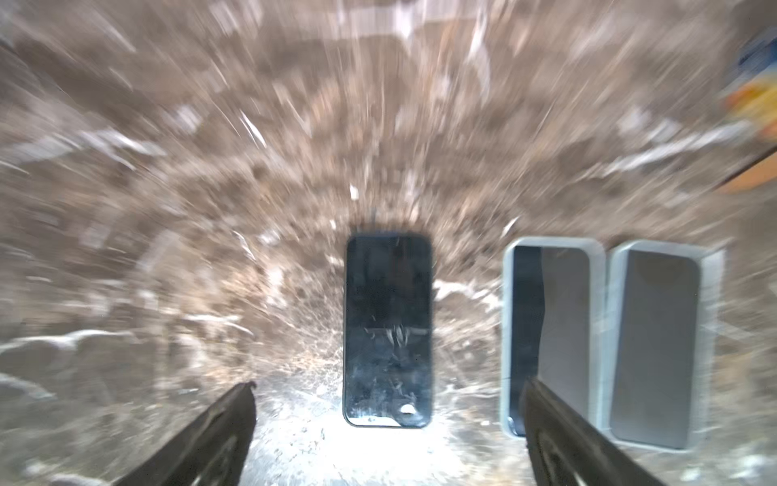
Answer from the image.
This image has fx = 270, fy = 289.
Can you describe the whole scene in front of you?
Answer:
A black, phone-like slab lies on a shiny brown marbled surface with white veins, with the two dark fingers of my gripper visible at the bottom edge. To its right are two pale-rimmed rectangular pieces with dark insides, side by side, like an open box. A blurry object with blue, yellow and orange colours is partly in view at the upper right edge.
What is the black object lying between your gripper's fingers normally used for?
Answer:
It looks like a phone, which is normally used for making calls, sending messages and running apps.
Jaw opening for the phone @ (x=387, y=331)? A rough figure will do. Reply in plain English.
Answer:
The phone @ (x=387, y=331) measures 78mm across.
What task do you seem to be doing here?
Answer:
Probably packing a phone into a box.
